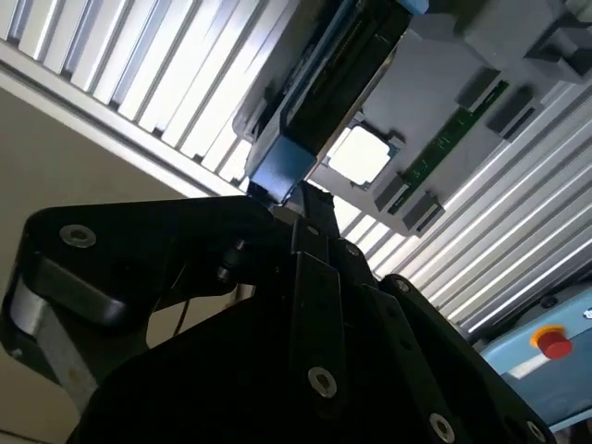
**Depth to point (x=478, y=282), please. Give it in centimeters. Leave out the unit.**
41

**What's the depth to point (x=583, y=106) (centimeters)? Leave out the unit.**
31

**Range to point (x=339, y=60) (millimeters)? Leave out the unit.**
150

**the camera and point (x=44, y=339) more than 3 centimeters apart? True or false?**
True.

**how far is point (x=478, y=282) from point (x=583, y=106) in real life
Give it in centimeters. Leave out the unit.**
20

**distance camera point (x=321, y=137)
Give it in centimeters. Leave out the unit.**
16

